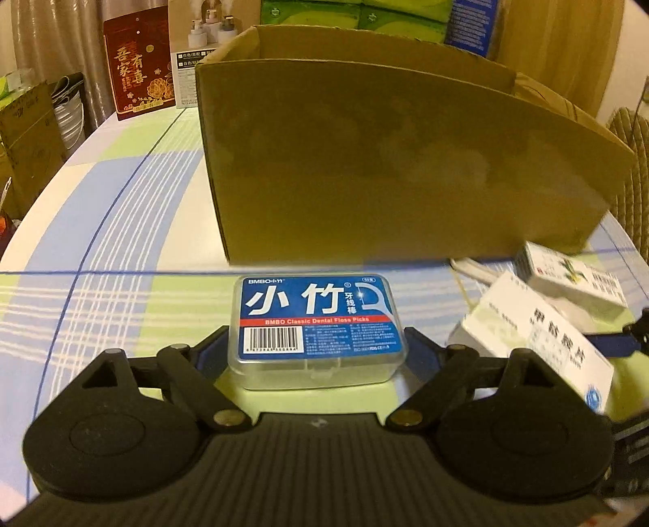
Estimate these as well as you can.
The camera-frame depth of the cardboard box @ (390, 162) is 5.6in.
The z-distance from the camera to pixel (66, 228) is 8.0in.
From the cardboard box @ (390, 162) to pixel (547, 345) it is 5.6in.
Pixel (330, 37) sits 9.8in from the camera.
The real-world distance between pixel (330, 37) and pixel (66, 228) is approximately 12.4in.
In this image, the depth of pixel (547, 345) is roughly 5.3in.
